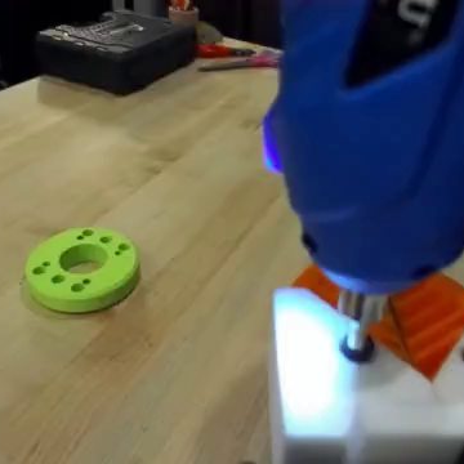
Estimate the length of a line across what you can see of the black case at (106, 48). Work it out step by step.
Real size ≈ 23.7 cm
Opposite edges: (37, 35), (186, 65)
Size in the image = √((186 − 37)² + (65 − 35)²) = 152 px
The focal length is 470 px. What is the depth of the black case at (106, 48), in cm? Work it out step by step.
Distance from the camera = focal length × real size / size in the image = 470 × 23.7 / 152 = 73.3 cm
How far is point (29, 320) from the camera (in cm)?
35.7
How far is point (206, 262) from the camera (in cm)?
42.9
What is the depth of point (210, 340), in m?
0.36
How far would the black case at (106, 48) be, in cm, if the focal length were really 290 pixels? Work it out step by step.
Distance from the camera = focal length × real size / size in the image = 290 × 23.7 / 152 = 45.2 cm
